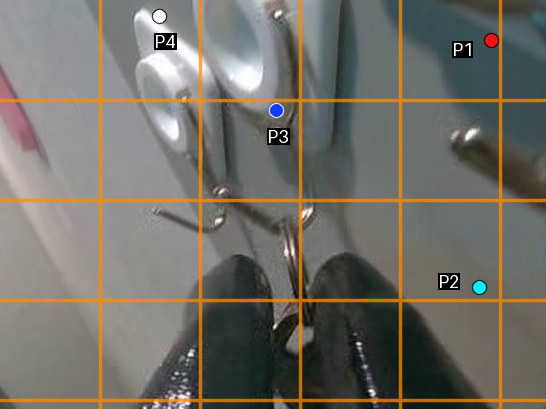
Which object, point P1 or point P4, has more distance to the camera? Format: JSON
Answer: {"estimate": "point P4"}
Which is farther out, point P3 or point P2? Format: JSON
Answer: {"estimate": "point P3"}
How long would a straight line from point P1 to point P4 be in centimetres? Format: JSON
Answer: {"estimate_cm": 11.1}
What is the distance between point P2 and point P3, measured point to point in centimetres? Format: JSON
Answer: {"estimate_cm": 5.0}
